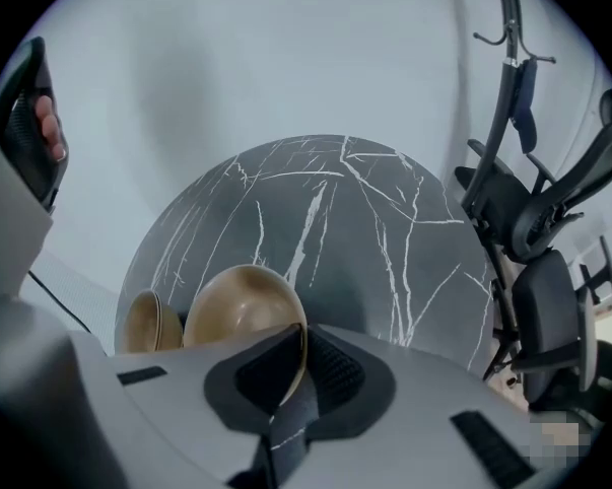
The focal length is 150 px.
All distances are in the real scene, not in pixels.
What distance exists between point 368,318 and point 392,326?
2.3 centimetres

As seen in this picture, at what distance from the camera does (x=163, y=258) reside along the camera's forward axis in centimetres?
26.6

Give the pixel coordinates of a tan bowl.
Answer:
(238, 305)

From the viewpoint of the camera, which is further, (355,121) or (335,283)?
(355,121)

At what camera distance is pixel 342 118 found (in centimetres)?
42.1

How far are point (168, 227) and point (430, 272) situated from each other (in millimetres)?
553

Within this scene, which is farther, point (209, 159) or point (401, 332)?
point (209, 159)

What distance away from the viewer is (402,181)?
214 millimetres

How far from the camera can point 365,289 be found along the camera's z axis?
0.470ft

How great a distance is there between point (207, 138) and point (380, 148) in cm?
53.1

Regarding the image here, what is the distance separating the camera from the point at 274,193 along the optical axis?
27.3 centimetres

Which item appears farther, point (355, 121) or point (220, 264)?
point (355, 121)

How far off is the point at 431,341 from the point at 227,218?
33.9 cm

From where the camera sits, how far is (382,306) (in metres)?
0.130

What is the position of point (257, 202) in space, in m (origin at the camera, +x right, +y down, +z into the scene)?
(-0.090, -0.078, 0.271)

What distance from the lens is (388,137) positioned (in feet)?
1.573

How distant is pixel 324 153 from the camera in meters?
0.318

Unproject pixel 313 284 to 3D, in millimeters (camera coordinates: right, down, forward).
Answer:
(8, 43, 160)
